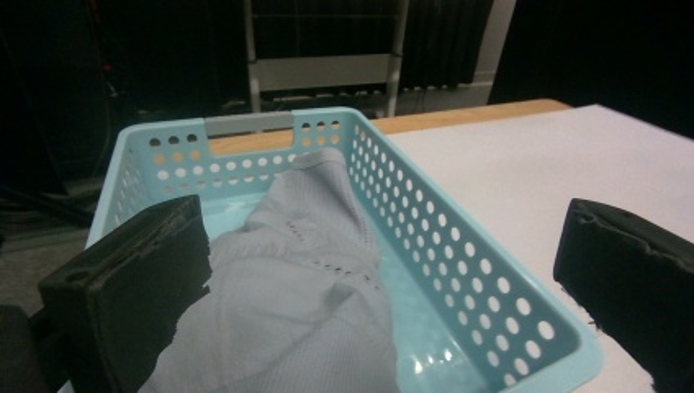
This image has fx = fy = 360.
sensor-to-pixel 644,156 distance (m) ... 0.50
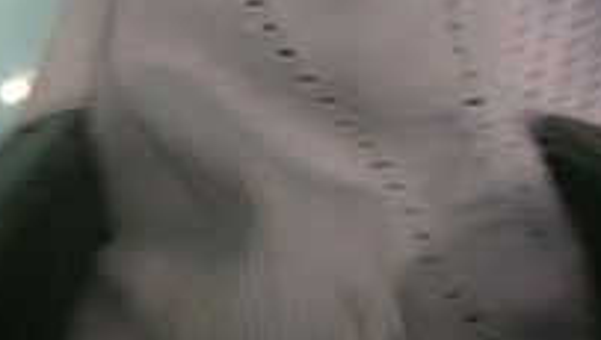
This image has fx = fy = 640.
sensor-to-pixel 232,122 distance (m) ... 0.11
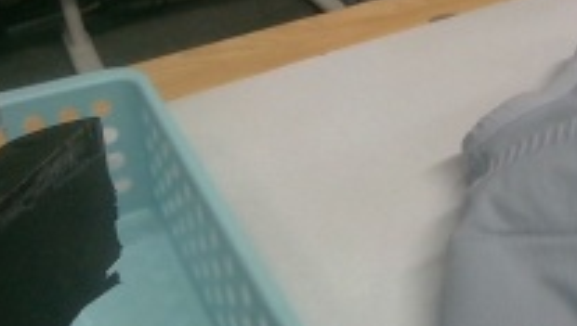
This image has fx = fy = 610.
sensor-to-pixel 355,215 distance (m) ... 0.33
